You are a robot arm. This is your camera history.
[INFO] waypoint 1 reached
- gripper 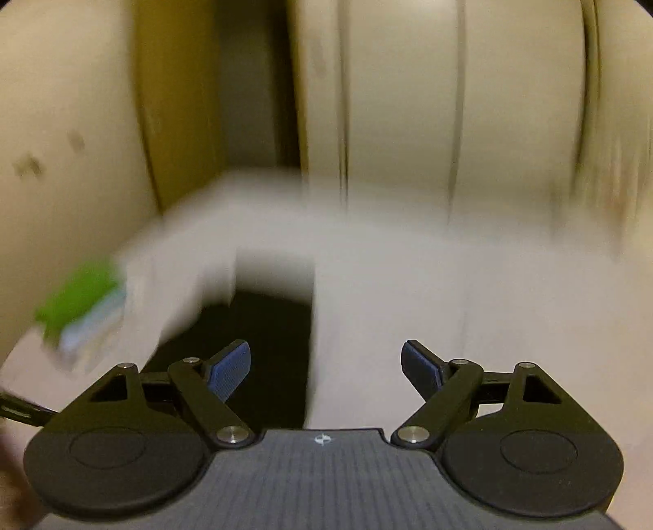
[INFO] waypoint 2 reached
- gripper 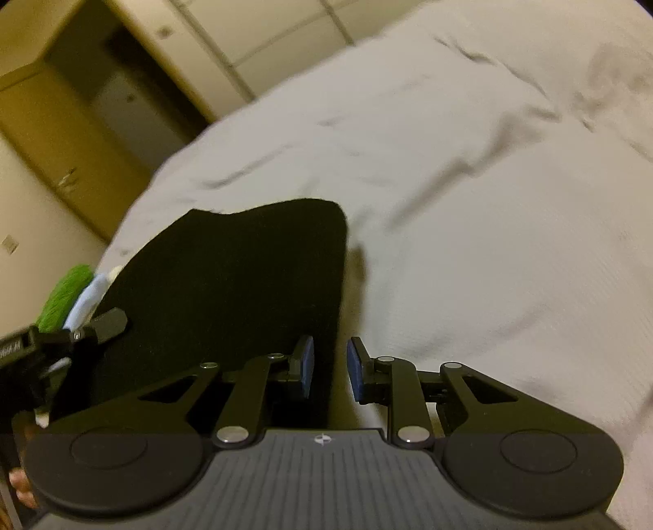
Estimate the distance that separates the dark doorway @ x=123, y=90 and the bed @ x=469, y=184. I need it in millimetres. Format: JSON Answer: {"value_mm": 3648}
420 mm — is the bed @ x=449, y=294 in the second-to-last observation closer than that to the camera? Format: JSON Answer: {"value": false}
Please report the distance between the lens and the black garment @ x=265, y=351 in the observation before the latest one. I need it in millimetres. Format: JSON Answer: {"value_mm": 708}
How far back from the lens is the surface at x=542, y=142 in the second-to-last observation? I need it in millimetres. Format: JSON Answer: {"value_mm": 1356}
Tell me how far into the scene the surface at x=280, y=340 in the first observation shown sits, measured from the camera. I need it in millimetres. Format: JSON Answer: {"value_mm": 733}
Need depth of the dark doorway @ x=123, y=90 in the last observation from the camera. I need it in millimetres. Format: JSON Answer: {"value_mm": 2258}
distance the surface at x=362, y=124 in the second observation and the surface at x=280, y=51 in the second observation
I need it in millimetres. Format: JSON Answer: {"value_mm": 1770}
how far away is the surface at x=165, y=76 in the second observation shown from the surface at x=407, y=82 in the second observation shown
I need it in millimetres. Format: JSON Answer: {"value_mm": 3328}
